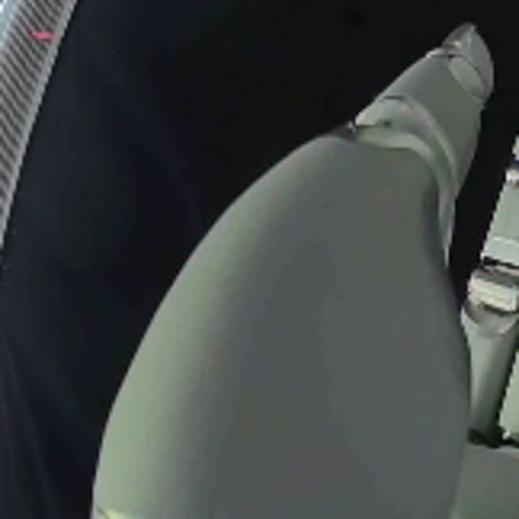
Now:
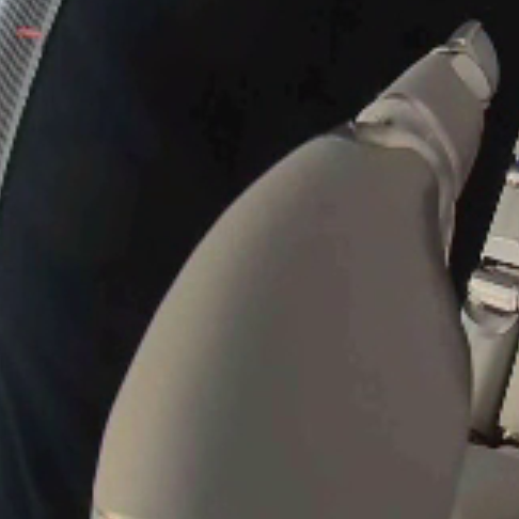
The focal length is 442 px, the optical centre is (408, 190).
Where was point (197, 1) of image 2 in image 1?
[211, 5]
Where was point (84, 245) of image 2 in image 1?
[99, 246]
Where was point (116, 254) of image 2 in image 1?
[132, 256]
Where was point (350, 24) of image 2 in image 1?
[366, 28]
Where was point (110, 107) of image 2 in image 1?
[125, 109]
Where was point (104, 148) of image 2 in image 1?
[118, 151]
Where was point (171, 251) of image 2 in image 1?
[187, 253]
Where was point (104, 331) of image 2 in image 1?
[119, 332]
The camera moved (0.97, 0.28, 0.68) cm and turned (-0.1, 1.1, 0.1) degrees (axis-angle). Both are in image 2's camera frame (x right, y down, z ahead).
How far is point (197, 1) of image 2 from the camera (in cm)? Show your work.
In image 1: (211, 5)
Lens distortion: too large to triangulate
Depth ≈ 76.0 cm
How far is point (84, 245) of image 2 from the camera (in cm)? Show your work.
In image 1: (99, 246)
Lens distortion: too large to triangulate
Depth ≈ 72.5 cm
